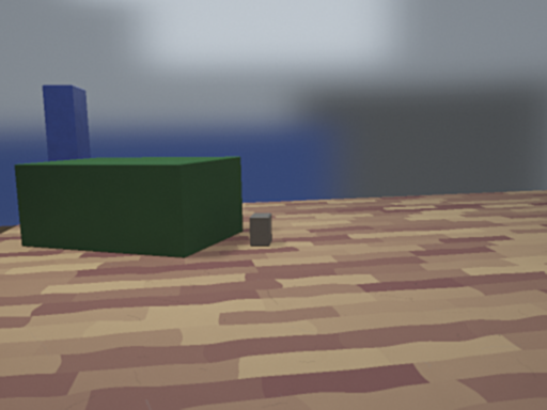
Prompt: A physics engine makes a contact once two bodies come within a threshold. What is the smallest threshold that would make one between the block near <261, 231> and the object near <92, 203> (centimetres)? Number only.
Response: 3.9

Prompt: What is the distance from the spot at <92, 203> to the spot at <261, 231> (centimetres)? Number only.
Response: 20.0

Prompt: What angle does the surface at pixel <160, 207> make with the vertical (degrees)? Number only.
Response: 0

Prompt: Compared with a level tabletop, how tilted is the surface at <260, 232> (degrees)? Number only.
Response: 90

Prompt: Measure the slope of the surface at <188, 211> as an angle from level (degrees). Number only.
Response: 90

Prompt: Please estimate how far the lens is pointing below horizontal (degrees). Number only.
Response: 8

